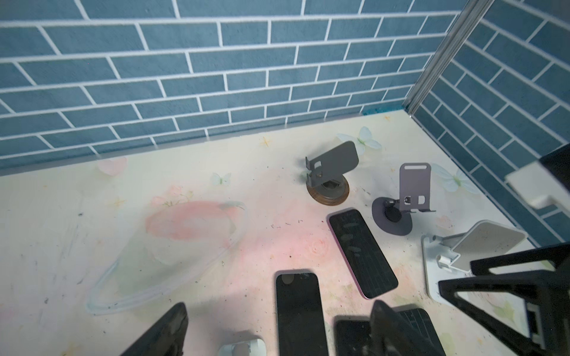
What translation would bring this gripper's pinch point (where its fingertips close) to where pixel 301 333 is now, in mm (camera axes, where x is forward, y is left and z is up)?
(201, -37, -139)

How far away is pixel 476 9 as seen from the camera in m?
0.454

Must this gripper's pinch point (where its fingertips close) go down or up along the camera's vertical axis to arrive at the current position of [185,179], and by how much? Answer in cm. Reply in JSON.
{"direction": "up", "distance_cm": 8.1}

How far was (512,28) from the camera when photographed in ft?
1.373

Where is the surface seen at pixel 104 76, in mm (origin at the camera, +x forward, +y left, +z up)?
(358, 309, 199)

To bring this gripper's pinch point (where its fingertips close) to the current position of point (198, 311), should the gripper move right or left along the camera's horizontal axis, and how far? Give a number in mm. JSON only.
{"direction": "left", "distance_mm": 119}

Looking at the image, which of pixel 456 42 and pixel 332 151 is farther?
pixel 456 42

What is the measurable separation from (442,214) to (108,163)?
73.7 centimetres

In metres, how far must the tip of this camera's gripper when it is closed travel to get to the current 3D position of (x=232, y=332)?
0.253

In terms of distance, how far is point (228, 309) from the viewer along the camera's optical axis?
31.1 cm

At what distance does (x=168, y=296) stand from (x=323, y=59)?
0.539 m

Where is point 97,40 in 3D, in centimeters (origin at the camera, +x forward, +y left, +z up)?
(31.9, 28.5, 23.1)

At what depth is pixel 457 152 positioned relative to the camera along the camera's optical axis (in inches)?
22.24

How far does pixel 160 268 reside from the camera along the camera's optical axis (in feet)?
1.098

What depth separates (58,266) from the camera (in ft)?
1.067

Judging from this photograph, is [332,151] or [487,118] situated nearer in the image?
[332,151]

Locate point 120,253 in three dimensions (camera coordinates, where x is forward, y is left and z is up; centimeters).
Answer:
(34.3, 26.9, -9.3)

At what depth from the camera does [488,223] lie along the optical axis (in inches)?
11.20

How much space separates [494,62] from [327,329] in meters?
0.647

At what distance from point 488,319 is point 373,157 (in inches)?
15.50

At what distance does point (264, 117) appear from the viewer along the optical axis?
21.20 inches

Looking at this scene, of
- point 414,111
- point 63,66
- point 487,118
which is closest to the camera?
point 63,66

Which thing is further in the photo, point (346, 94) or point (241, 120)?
point (346, 94)

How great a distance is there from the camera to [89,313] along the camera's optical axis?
0.295m

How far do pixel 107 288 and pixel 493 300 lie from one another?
65.0 centimetres

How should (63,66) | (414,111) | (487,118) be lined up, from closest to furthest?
(63,66)
(487,118)
(414,111)

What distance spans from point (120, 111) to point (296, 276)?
1.530 feet
